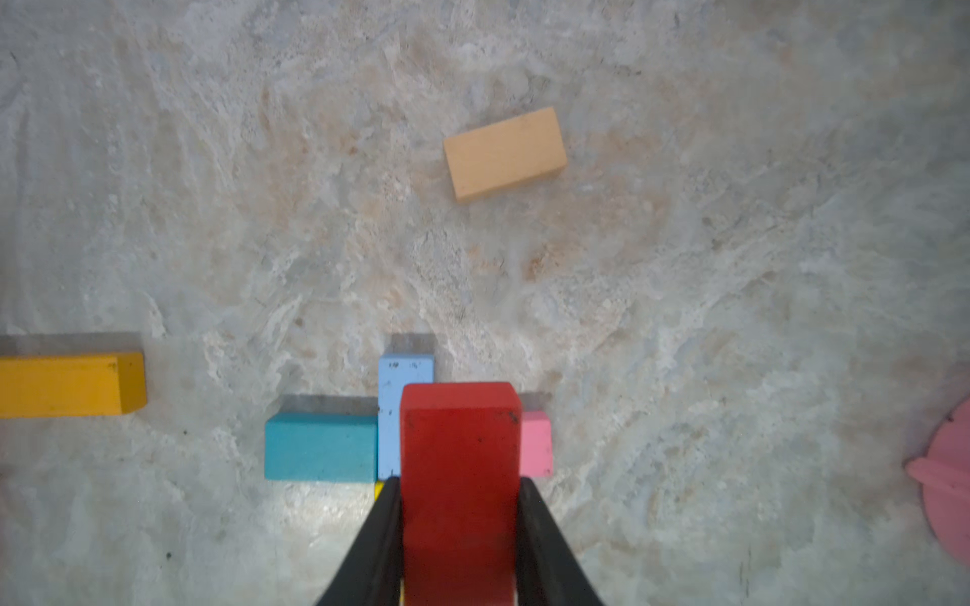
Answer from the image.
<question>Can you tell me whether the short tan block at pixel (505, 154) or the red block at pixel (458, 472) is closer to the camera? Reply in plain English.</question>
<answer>The red block is closer to the camera.</answer>
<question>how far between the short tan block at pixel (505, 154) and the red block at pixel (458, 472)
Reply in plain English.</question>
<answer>I get 6 inches.</answer>
